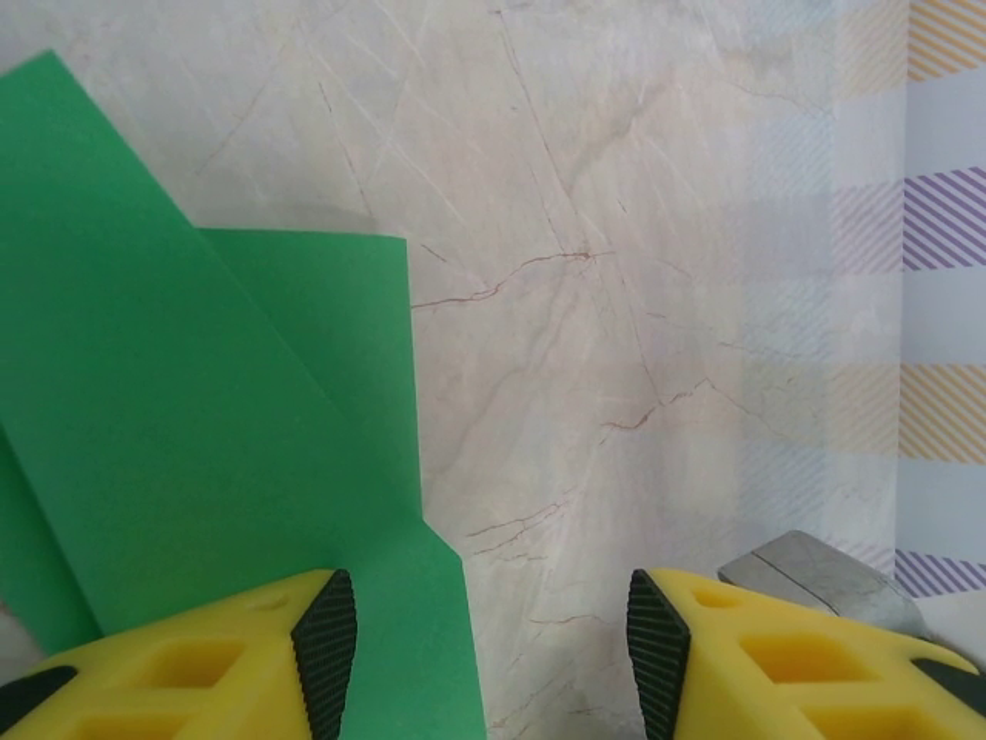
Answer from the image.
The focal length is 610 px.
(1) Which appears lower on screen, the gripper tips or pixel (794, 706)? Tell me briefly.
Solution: Pixel (794, 706) is lower in the picture.
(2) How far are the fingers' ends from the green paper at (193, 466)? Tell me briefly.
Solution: 47mm in a straight line.
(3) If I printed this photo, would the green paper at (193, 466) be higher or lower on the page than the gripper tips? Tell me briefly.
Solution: The green paper at (193, 466) is higher in the photo.
